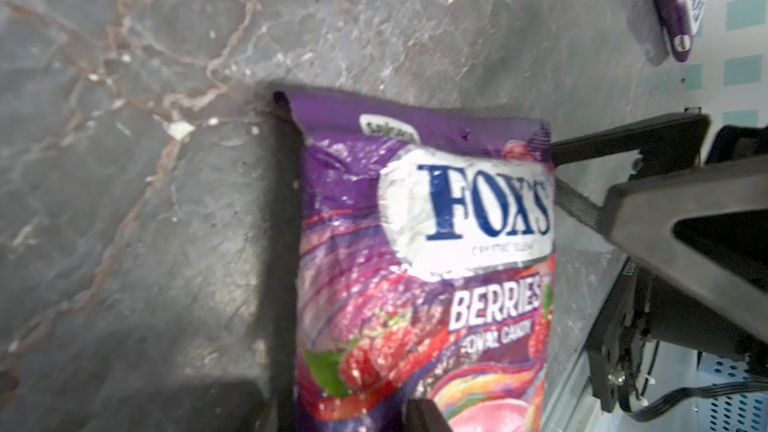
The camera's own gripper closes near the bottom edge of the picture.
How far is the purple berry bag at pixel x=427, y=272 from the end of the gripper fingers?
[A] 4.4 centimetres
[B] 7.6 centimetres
A
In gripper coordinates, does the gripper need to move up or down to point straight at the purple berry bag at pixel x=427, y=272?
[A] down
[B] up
B
